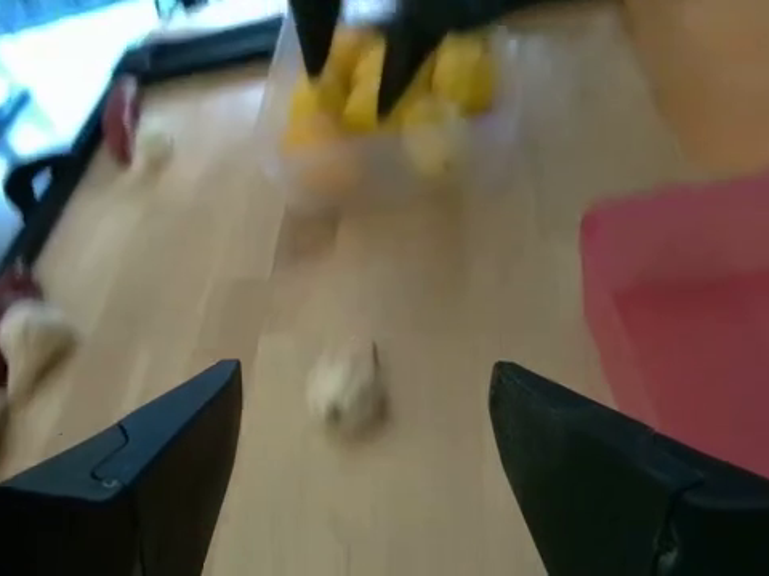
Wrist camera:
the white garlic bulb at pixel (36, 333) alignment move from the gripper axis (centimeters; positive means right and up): [-21.6, -9.7]
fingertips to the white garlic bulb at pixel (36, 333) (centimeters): 33.6
